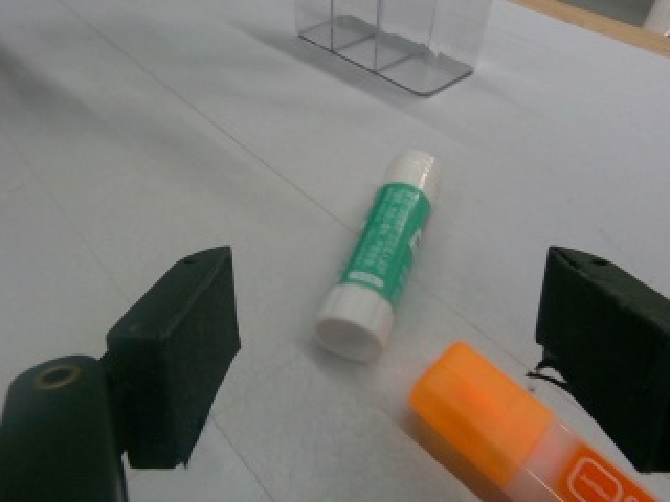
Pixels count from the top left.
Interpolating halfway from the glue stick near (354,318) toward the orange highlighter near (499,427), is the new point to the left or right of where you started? Right.
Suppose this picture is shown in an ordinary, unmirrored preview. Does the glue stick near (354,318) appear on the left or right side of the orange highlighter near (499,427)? Left.
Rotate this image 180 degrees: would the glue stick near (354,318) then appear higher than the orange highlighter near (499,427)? No.
